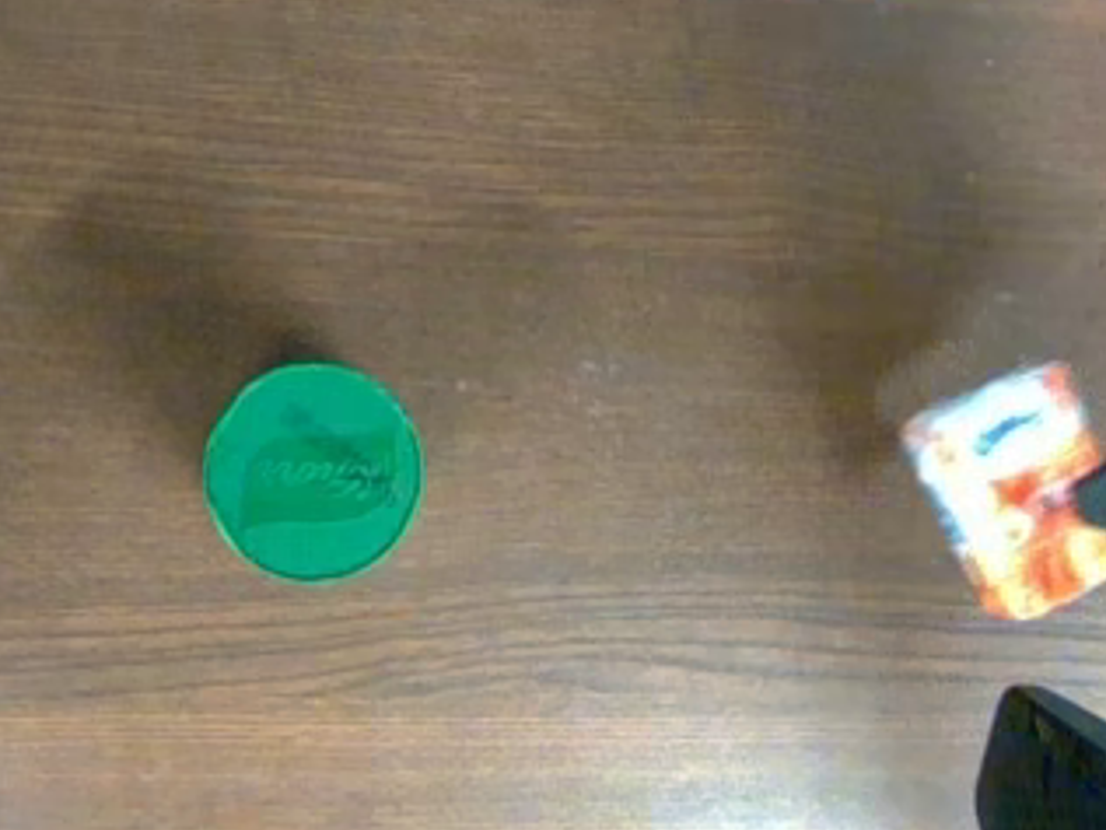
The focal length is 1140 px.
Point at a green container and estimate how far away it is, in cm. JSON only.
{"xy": [313, 471], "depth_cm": 34.0}
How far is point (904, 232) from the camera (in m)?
0.461
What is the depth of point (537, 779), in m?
0.430
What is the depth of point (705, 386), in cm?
44.6
